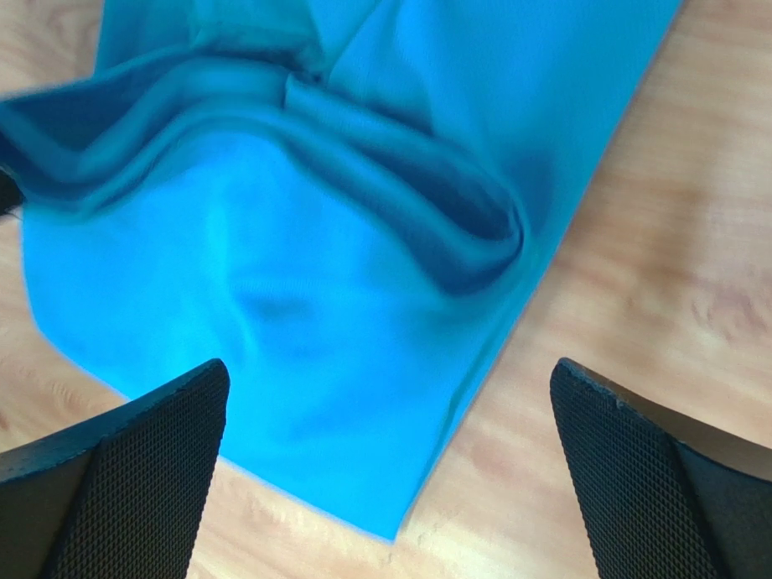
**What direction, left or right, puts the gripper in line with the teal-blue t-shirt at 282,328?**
Left

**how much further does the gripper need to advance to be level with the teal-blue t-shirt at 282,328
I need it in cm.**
About 4.7cm

